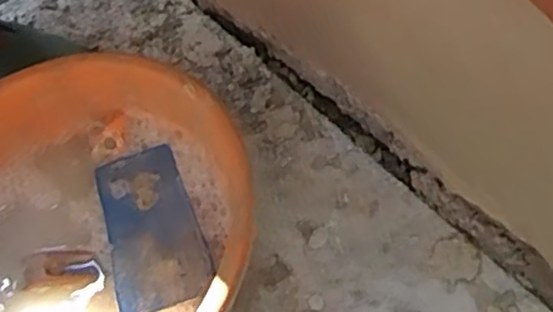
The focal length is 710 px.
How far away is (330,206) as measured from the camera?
0.669m

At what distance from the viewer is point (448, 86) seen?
1.602 ft

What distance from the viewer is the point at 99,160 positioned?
0.606 meters

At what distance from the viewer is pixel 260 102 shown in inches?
28.09

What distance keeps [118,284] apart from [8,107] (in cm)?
16.8

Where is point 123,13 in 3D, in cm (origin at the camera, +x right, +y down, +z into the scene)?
(-17.2, -16.0, 78.9)

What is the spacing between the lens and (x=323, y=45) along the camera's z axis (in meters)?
0.582

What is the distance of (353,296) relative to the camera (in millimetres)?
640

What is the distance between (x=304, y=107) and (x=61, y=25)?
0.306m

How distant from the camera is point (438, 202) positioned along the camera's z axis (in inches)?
25.11

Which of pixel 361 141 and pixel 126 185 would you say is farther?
pixel 361 141

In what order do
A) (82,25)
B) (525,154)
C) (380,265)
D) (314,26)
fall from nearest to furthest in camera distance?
(525,154), (314,26), (380,265), (82,25)

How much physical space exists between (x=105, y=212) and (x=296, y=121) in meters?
0.214

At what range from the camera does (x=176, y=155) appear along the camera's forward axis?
600 mm

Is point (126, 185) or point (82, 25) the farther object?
point (82, 25)

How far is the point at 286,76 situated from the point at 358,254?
0.642ft

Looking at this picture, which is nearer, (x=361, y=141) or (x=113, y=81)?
(x=113, y=81)

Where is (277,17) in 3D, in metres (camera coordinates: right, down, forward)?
(0.001, -0.120, 0.612)

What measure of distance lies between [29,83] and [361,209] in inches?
12.31

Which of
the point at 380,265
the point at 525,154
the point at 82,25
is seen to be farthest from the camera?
the point at 82,25

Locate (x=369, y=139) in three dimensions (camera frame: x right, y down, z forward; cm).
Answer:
(9.0, -1.6, 68.6)

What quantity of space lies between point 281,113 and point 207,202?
0.161 metres

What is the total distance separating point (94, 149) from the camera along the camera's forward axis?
0.609 metres
